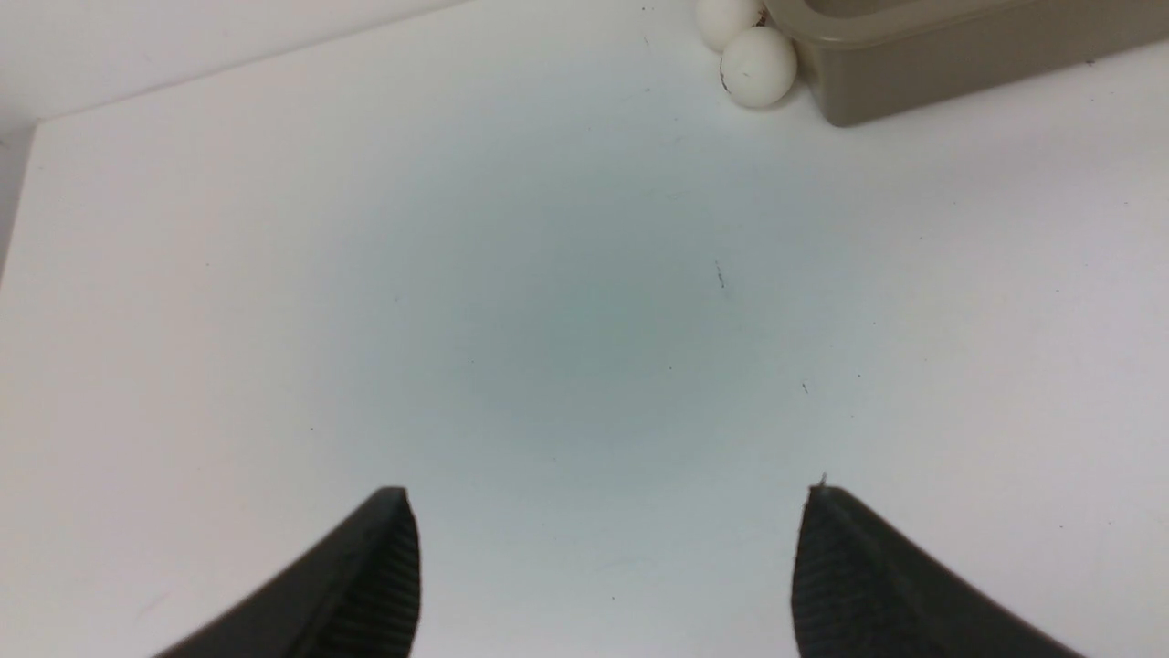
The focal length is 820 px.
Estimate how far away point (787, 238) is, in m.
0.402
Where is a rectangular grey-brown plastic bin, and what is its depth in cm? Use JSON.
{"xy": [895, 53], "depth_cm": 36.6}
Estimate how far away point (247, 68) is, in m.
0.535
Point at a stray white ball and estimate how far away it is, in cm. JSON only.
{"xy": [756, 69], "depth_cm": 41.9}
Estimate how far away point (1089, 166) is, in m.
0.395
